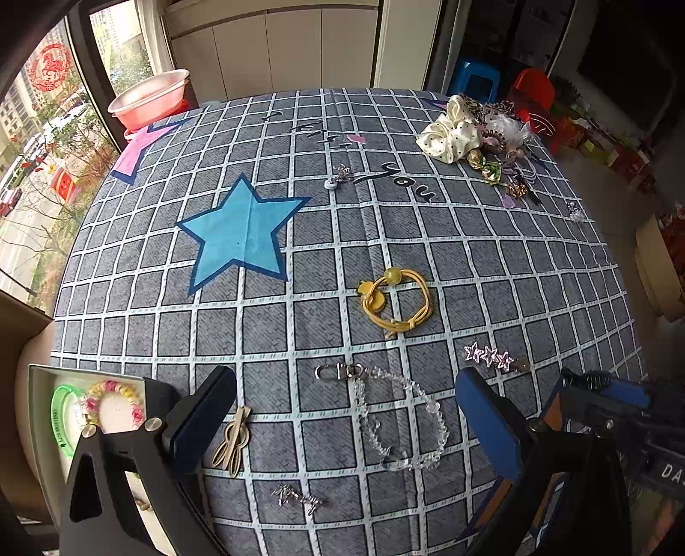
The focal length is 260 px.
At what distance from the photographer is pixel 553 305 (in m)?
0.204

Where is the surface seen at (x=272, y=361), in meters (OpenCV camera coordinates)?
(-0.051, 0.048, 0.175)

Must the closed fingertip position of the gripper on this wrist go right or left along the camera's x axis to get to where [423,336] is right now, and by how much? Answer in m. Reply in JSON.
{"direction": "right", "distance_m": 0.058}

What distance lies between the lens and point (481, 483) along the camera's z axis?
0.142 m

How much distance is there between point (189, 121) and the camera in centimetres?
30.5

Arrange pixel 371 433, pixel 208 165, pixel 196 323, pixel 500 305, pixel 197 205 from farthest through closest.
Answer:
pixel 208 165 > pixel 197 205 > pixel 500 305 > pixel 196 323 > pixel 371 433

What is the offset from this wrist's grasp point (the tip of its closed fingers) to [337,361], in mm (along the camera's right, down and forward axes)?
(-6, 12, 48)

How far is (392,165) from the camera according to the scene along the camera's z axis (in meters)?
0.259

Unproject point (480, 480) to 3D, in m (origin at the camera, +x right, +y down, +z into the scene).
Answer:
(0.102, 0.142, 0.143)

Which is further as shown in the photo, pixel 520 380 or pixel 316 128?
pixel 316 128

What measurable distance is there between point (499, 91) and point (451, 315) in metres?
1.746

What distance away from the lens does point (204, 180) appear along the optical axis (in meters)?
0.246

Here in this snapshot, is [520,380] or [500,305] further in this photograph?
[500,305]

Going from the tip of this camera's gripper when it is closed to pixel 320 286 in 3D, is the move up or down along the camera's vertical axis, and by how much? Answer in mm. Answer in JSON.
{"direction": "up", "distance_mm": 40}

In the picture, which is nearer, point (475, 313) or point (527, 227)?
point (475, 313)

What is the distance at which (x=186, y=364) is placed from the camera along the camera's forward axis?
6.66 inches

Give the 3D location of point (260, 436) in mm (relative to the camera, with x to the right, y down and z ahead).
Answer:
(-58, 97, 154)

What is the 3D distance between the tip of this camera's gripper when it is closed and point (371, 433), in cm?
6.8

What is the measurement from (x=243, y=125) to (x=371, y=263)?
273 millimetres

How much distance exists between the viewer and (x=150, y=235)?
0.701 feet

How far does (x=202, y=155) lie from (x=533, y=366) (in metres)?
0.423

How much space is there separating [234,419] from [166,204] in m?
0.234

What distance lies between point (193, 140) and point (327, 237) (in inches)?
10.52

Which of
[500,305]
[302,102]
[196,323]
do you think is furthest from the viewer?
[302,102]

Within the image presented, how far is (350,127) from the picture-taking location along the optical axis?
0.945 ft

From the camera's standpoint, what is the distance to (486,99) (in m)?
1.134

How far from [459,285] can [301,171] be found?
7.45 inches
